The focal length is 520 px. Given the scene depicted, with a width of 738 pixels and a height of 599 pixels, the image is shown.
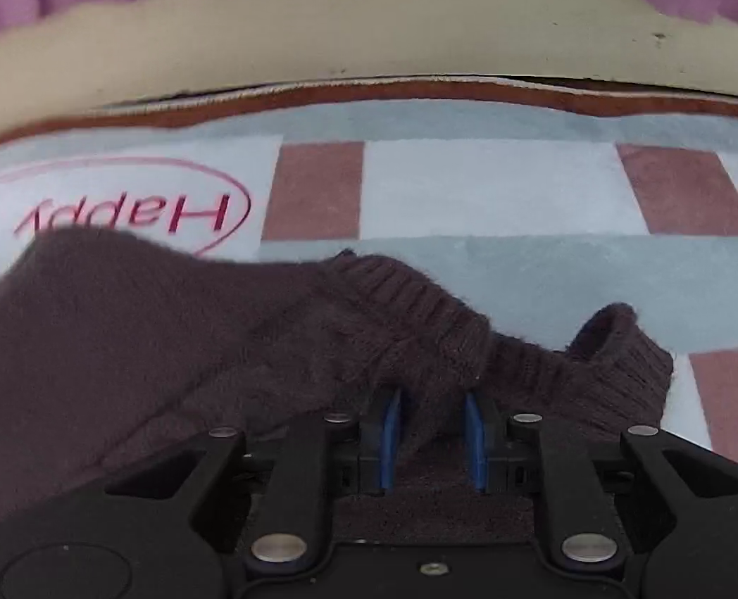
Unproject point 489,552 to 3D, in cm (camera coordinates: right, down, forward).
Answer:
(1.4, 3.1, 5.8)

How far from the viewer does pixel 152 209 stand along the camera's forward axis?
0.976 ft

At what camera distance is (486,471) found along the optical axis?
0.312 feet

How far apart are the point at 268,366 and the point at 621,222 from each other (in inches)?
6.38

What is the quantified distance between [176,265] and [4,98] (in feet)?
0.833

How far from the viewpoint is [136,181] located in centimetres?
31.7

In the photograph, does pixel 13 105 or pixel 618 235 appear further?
pixel 13 105

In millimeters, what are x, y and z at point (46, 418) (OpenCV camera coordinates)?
(-118, 43, 160)

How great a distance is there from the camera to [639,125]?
0.239 m

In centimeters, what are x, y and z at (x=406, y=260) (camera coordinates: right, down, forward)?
(1.7, -1.7, 23.0)

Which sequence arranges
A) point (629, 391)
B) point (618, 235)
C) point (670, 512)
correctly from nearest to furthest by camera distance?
point (670, 512), point (629, 391), point (618, 235)

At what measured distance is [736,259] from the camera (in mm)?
184

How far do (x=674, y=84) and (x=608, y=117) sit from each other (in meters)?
0.074

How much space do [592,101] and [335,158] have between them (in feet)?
0.485

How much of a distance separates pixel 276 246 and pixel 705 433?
0.674 feet

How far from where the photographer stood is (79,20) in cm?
24.7

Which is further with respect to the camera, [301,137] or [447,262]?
[301,137]

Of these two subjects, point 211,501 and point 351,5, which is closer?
point 211,501

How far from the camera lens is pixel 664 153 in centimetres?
22.5

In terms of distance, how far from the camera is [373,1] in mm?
256

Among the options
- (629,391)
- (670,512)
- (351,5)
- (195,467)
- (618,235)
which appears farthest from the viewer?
(351,5)

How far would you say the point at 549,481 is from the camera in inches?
2.83

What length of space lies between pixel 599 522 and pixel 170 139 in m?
0.347
